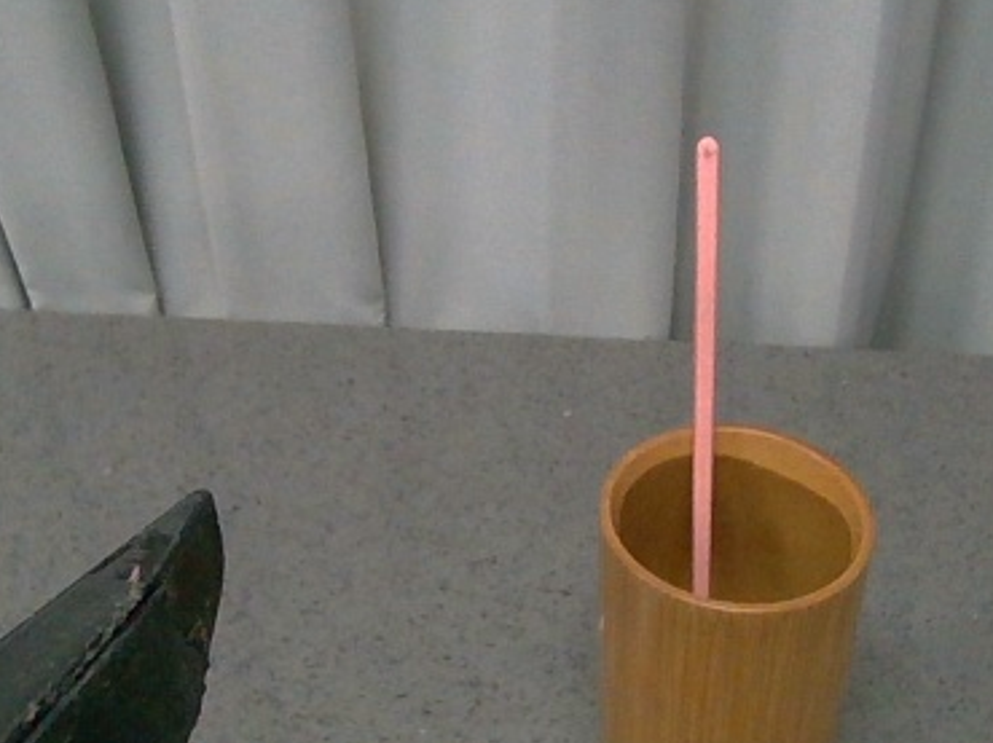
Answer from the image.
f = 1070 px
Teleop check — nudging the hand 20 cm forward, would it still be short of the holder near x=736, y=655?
no
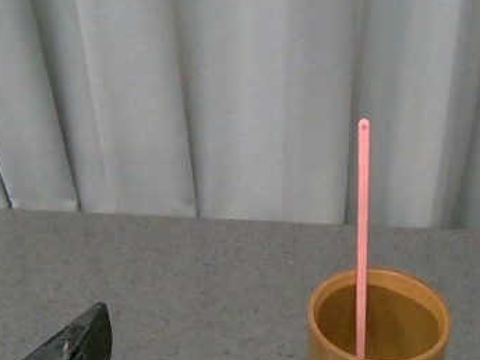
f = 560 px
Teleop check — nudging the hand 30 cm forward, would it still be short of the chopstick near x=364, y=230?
no
